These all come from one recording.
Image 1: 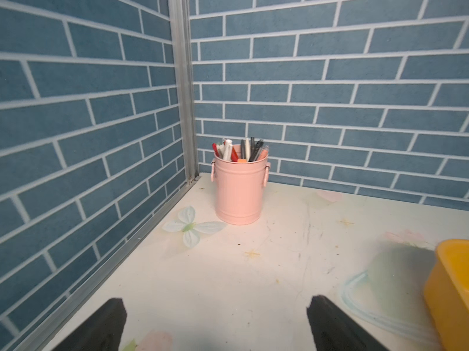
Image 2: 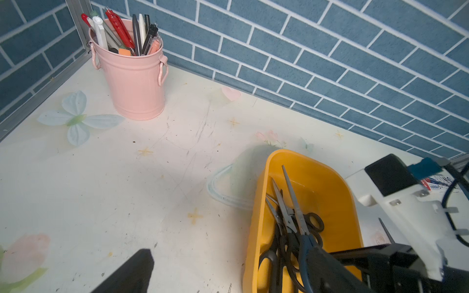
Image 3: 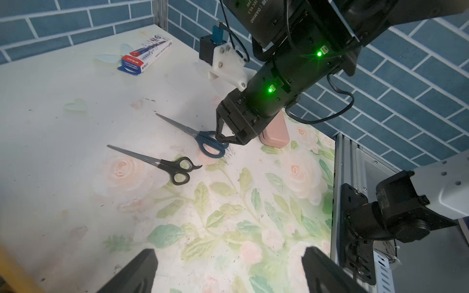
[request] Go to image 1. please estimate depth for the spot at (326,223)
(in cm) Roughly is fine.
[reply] about 38 centimeters
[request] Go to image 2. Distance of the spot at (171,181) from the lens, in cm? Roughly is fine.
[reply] about 27 centimeters
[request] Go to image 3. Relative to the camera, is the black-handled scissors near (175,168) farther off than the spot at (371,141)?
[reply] no
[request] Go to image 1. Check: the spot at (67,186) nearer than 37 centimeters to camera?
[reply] yes
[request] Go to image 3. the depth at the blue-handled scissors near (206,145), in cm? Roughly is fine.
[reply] about 35 centimeters
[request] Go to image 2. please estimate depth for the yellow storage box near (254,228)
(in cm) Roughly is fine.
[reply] about 23 centimeters
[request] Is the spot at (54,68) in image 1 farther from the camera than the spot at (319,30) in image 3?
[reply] yes
